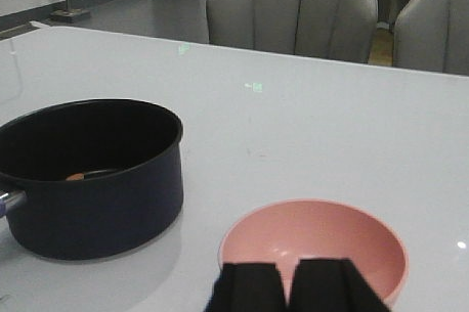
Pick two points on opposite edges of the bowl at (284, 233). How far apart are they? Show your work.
Actual span ≈ 13.2 cm
Edge pixels: (222, 240), (407, 257)
Span in the image = sqrt((407 - 222)^2 + (257 - 240)^2) = 186 px
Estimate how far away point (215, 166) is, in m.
0.58
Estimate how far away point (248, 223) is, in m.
0.40
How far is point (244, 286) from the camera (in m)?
0.10
